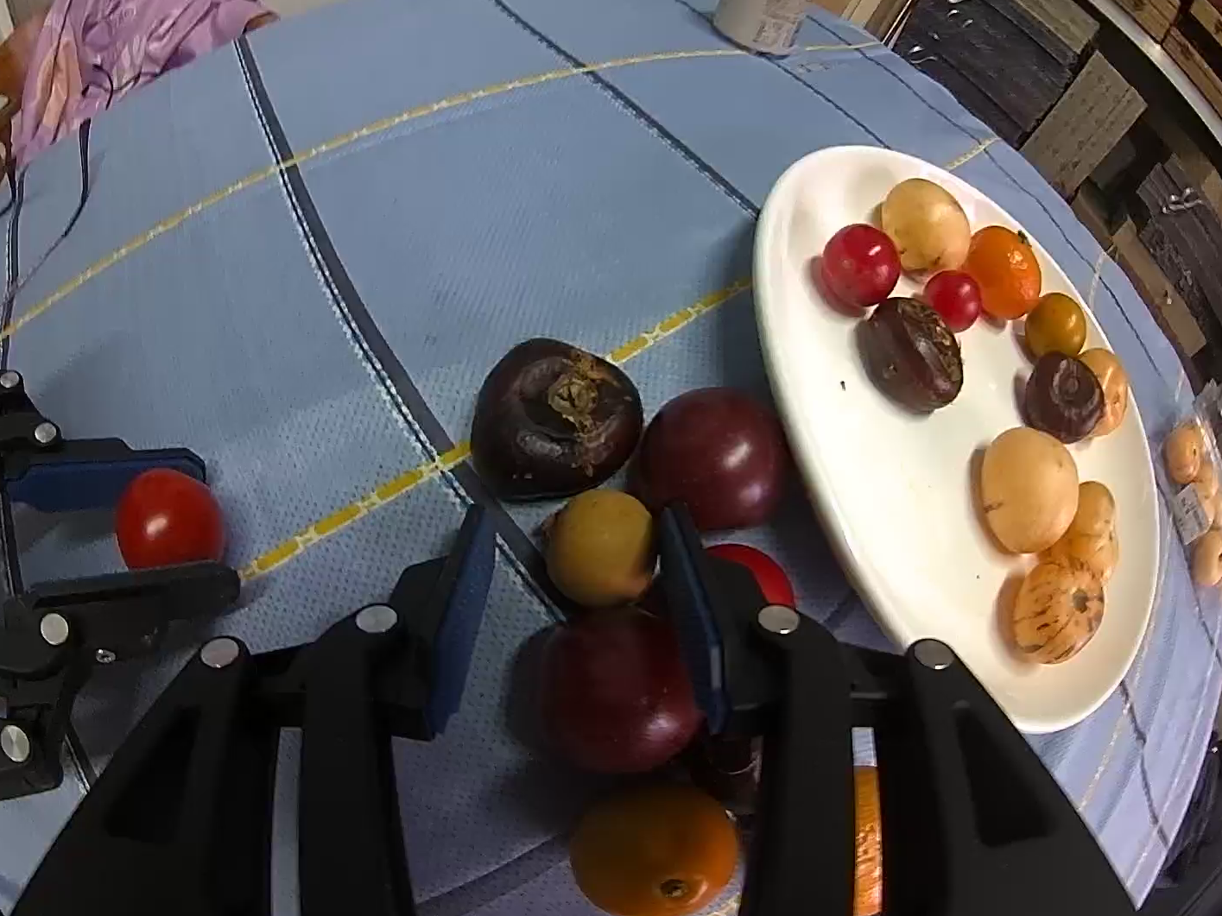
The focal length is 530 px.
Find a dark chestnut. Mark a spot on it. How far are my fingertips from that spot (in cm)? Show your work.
Where the fingertips would meet: pixel (579, 535), depth ≈ 12.9 cm
Dark chestnut: pixel (554, 417), depth ≈ 13.3 cm
Forward = object depth − fingertip depth = 13.3 − 12.9 = 0.4 cm
Right of the fingertips ≈ -0.6 cm
Down from the fingertips ≈ -2.9 cm
Distance = √(forward² + right² + down²) = √(0.4² + (-0.6)² + (-2.9)²) = 3.0 cm
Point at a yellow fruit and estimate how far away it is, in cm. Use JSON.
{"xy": [601, 546], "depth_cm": 11.6}
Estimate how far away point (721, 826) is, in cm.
8.0
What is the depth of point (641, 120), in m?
0.239
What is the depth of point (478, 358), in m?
0.162
